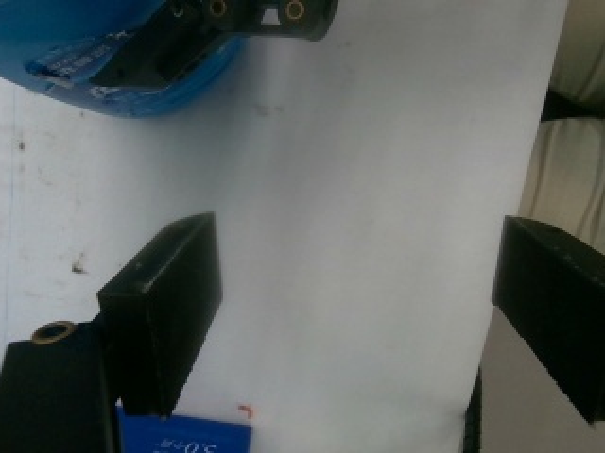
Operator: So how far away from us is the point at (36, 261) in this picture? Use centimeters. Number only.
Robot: 24.7
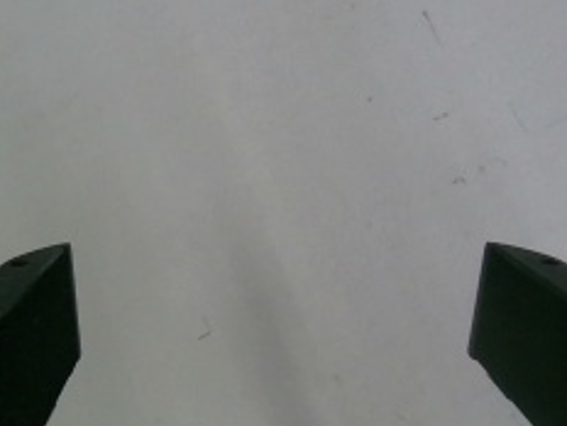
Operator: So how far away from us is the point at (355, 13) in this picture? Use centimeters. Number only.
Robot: 23.2
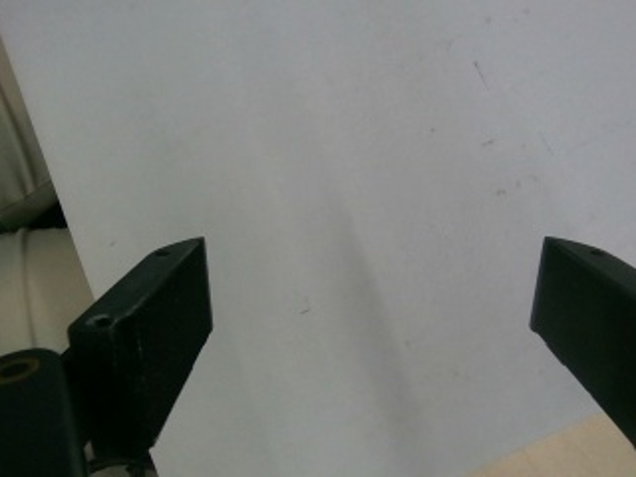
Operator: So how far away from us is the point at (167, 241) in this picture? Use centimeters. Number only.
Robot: 22.8
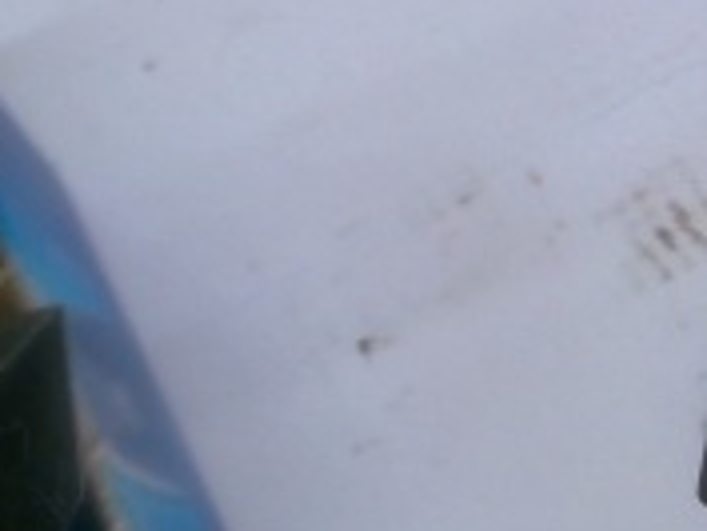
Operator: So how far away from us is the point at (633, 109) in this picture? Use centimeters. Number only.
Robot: 38.8
